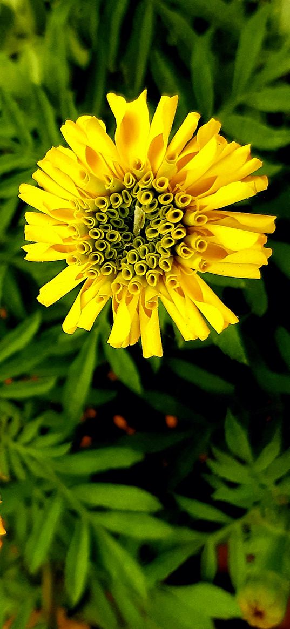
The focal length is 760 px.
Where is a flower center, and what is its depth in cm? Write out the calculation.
Location: (136, 231)
Edge pixels: (68, 256), (201, 214)
Size in pixels = sqrt((201 - 68)**2 + (256 - 214)**2) = 139 px
True size ~ 2.6 cm
Depth = focal length * true size / size in pixels = 760 * 2.6 / 139 = 14.2 cm
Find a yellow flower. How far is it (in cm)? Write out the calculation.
Location: (146, 221)
Edge pixels: (108, 94), (197, 338)
Size in pixels = sqrt((197 - 108)**2 + (338 - 94)**2) = 260 px
True size ~ 4.8 cm
Depth = focal length * true size / size in pixels = 760 * 4.8 / 260 = 14.0 cm
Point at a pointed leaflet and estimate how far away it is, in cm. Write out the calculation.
Location: (80, 378)
Edge pixels: (69, 420), (94, 330)
Size in pixels = sqrt((94 - 69)**2 + (420 - 330)**2) = 93 px
True size ~ 2.6 cm
Depth = focal length * true size / size in pixels = 760 * 2.6 / 93 = 21.2 cm
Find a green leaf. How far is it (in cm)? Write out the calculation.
Location: (249, 49)
Edge pixels: (235, 95), (263, 5)
Size in pixels = sqrt((263 - 235)**2 + (95 - 5)**2) = 94 px
True size ~ 2.2 cm
Depth = focal length * true size / size in pixels = 760 * 2.2 / 94 = 17.8 cm
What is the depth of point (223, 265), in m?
0.142
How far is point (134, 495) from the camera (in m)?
0.200
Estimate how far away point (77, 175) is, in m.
0.141
